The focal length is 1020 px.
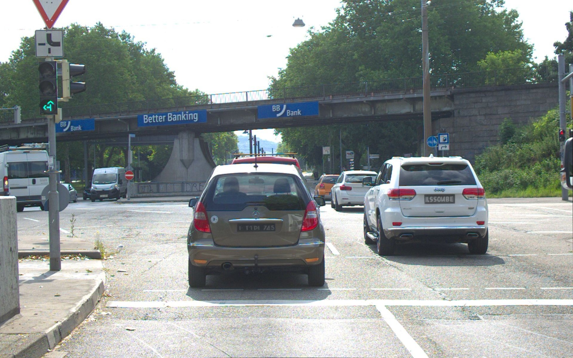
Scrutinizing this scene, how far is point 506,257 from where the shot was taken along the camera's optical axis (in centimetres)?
1659

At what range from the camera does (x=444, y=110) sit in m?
66.9

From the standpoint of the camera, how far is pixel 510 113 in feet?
202

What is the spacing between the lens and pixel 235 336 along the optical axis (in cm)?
878

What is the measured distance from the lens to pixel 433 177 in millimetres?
17854

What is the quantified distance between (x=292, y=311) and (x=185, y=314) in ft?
3.53

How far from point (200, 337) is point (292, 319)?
1432mm

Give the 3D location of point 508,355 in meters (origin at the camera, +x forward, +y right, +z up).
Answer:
(8.08, 1.77, -1.42)

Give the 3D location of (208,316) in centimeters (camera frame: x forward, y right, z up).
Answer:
(989, -74, -136)

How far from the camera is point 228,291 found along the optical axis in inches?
475

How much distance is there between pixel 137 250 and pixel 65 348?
10.6m

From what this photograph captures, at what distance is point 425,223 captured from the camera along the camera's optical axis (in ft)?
58.2

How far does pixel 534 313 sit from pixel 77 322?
460 centimetres

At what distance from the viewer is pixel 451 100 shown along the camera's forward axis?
64753 mm

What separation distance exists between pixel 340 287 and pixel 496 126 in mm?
51123

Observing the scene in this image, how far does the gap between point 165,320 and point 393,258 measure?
7.45 m

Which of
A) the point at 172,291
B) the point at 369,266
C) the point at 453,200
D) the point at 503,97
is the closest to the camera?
the point at 172,291

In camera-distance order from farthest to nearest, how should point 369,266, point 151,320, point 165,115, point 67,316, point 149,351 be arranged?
point 165,115 → point 369,266 → point 151,320 → point 67,316 → point 149,351

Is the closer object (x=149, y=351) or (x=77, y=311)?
(x=149, y=351)

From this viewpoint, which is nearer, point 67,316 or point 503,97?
point 67,316

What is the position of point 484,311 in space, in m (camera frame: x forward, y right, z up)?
(10.66, 2.08, -1.40)

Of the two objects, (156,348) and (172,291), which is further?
(172,291)

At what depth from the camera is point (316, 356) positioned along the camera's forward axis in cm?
793
